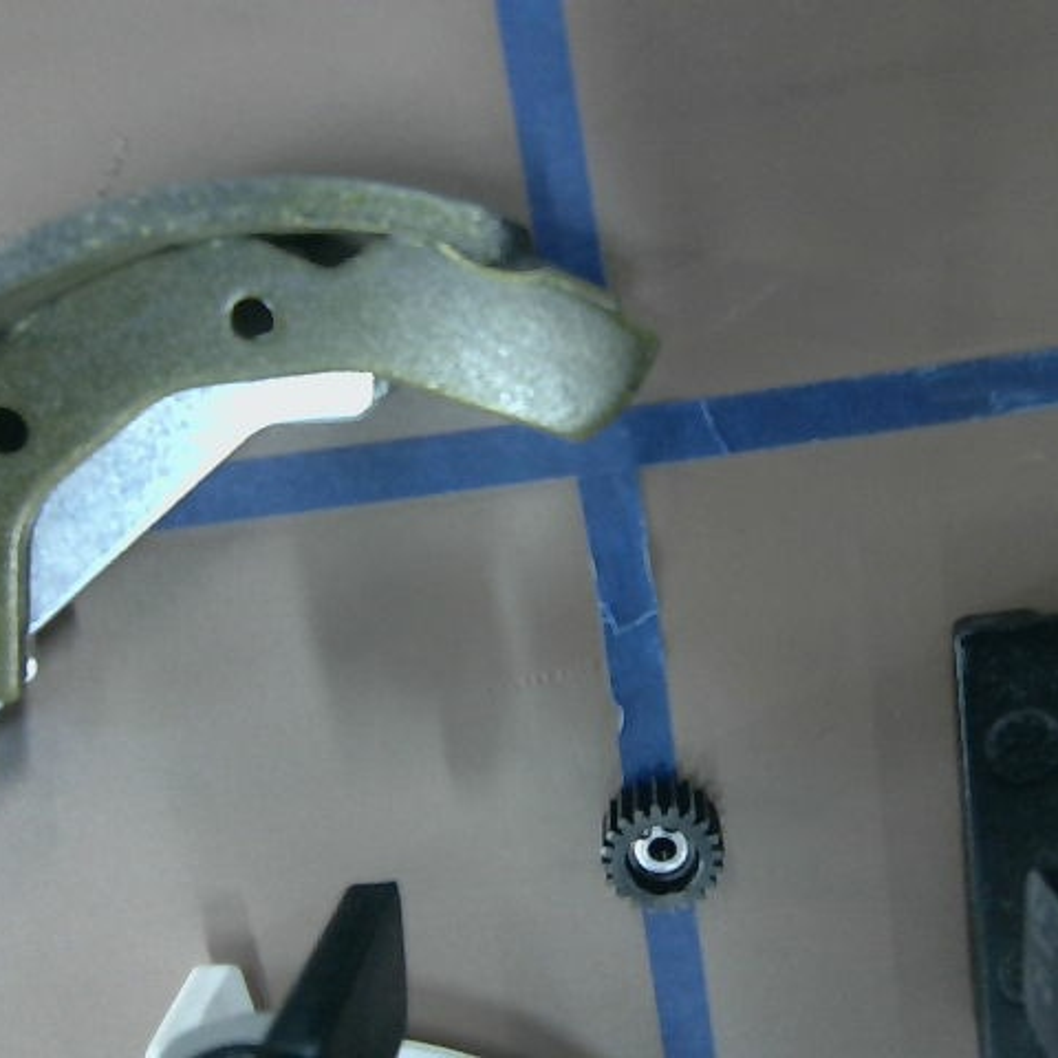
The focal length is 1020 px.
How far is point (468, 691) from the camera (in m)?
0.181
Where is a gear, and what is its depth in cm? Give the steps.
Position in the image: (662, 843)
Edges: (663, 779), (663, 909)
Apparent size = 909 - 779 = 130 px
Real size: about 2.3 cm
Distance from the camera = focal length * real size / apparent size = 1020 * 2.3 / 130 = 18.0 cm
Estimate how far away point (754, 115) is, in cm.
15.8
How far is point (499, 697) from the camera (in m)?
0.182
